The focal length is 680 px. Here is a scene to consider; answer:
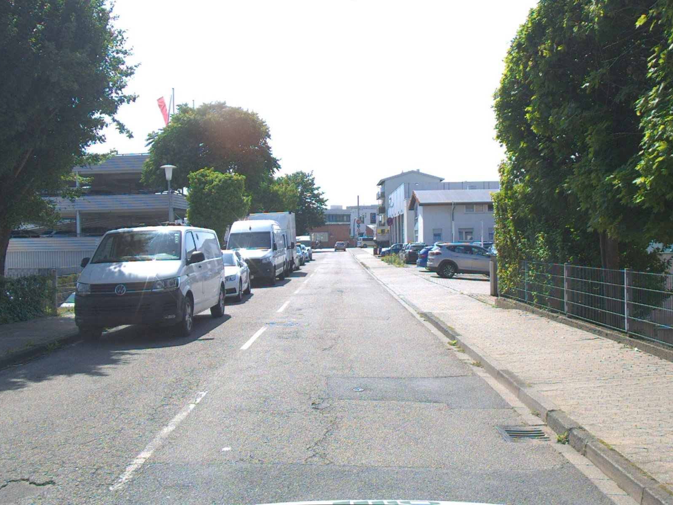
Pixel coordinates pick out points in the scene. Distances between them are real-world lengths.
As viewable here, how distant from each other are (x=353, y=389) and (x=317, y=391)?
38 cm

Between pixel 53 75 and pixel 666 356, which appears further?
pixel 53 75

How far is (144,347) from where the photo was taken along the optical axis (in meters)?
10.8

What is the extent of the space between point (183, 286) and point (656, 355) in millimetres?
7505

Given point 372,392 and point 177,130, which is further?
point 177,130

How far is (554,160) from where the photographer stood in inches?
510

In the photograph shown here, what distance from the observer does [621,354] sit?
855 cm

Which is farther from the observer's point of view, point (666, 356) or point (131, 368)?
point (131, 368)

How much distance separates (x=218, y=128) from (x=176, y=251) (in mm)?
37492

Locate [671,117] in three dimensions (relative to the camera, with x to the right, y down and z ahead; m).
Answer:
(3.93, -1.51, 7.89)

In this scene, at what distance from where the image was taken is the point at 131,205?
181ft

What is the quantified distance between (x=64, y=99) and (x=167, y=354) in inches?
255

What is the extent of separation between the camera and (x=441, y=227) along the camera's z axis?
71.4 metres

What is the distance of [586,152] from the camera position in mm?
10609

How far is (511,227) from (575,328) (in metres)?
3.92

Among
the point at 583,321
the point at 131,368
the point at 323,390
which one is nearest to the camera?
the point at 323,390

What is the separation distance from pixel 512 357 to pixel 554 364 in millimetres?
753

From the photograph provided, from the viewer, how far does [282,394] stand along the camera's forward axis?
7067 millimetres

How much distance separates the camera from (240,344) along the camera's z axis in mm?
10841

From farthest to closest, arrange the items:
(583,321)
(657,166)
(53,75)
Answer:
(53,75), (583,321), (657,166)

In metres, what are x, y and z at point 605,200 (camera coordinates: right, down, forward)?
(4.00, -0.73, 10.04)

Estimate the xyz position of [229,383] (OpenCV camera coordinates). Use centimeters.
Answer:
(-121, 142, 774)

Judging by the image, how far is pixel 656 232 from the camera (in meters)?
9.40
